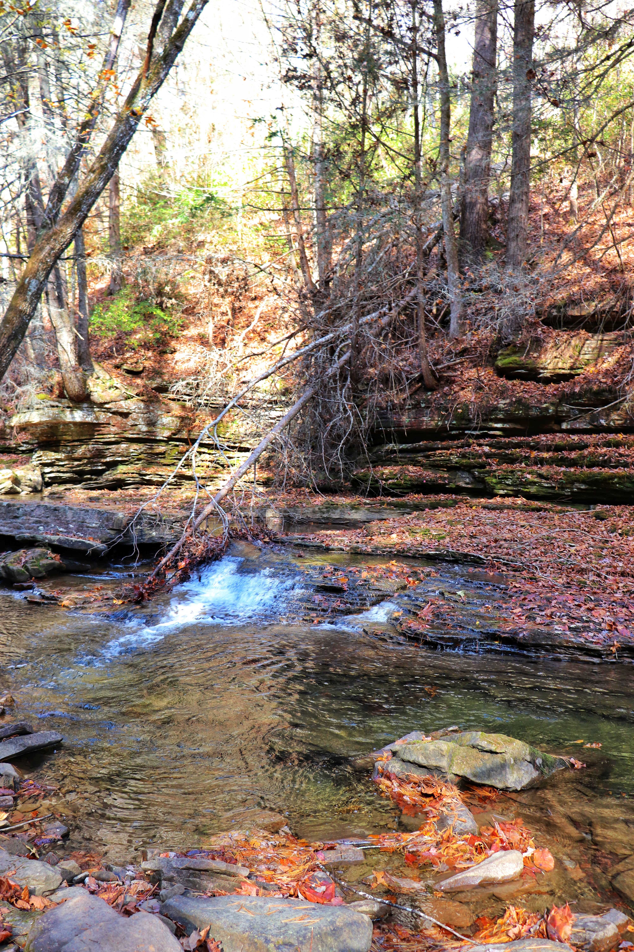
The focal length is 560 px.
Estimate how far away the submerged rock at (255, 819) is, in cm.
340.8
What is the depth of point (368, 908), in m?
2.609
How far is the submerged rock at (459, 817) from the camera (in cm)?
324.8
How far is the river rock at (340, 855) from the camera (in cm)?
300.6
